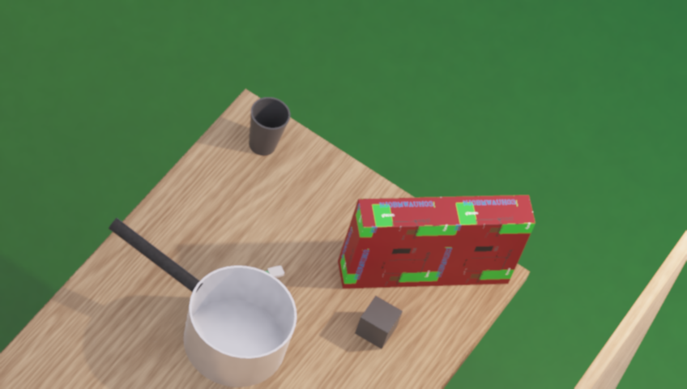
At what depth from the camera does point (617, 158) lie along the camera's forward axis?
486.3 centimetres

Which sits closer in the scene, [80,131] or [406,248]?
[406,248]

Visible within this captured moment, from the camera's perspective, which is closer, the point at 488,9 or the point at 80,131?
the point at 80,131

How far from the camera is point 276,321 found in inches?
147.69

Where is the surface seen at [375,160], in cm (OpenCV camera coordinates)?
(6.5, -7.0, 474.6)

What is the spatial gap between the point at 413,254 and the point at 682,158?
50.98 inches

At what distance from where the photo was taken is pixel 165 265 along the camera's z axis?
12.004 ft

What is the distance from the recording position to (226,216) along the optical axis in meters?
3.858

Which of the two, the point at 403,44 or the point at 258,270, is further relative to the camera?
the point at 403,44

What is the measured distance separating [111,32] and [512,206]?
1.349m

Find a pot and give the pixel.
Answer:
(228, 317)

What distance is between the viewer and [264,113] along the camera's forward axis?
12.884 ft

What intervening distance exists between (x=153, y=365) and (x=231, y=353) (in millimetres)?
127

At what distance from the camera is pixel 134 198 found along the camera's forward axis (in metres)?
4.585

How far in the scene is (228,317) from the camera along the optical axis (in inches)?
147.33

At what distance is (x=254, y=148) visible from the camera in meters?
3.931

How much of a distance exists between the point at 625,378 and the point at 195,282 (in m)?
1.211

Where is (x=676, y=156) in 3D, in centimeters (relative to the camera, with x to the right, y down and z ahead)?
(70.3, -8.1, 489.6)

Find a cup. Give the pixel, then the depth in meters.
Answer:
[267,125], 3.948 meters
